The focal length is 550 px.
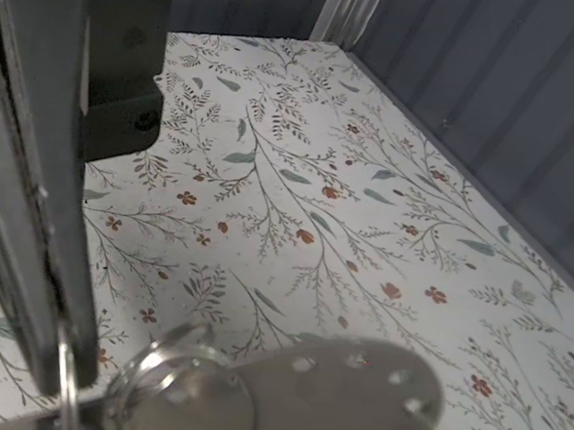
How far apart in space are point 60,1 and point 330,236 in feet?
1.481

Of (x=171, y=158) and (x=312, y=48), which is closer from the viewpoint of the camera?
(x=171, y=158)

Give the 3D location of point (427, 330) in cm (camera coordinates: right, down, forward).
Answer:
(9.6, 8.0, 51.0)

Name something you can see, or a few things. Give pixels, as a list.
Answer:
- metal plate [293, 403]

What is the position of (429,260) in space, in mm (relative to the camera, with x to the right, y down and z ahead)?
(112, 34, 572)

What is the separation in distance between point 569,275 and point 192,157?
37.8 centimetres

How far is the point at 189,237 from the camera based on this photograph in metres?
0.466

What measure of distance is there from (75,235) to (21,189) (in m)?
0.012

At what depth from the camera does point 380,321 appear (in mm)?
494

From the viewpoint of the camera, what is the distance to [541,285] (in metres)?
0.612

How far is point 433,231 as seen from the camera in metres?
0.606

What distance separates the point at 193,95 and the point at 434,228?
0.862ft

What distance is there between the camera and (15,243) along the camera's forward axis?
0.262ft

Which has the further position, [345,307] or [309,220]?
[309,220]

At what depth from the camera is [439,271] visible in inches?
22.33

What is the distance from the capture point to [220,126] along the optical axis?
0.593 metres

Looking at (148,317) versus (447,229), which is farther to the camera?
(447,229)

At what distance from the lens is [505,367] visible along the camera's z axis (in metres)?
0.518
